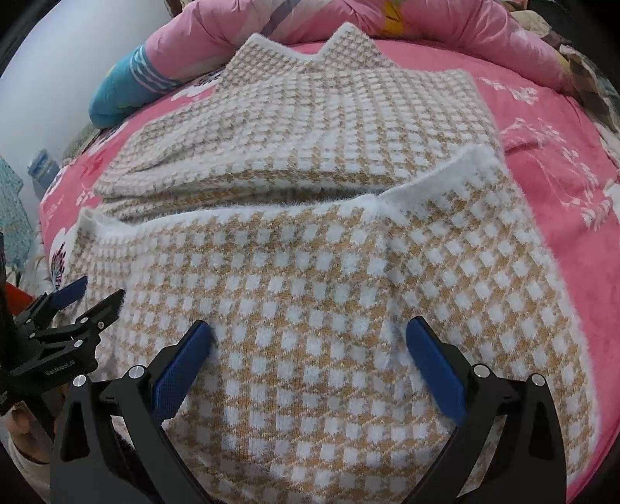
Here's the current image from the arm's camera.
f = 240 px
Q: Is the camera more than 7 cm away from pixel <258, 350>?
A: Yes
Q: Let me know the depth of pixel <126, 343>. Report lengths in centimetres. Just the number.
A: 11.1
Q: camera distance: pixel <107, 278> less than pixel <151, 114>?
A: Yes
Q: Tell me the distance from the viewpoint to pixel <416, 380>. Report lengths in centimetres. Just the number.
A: 8.5
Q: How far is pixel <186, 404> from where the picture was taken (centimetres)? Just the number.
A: 8.9
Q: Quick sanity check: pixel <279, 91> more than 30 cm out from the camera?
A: No
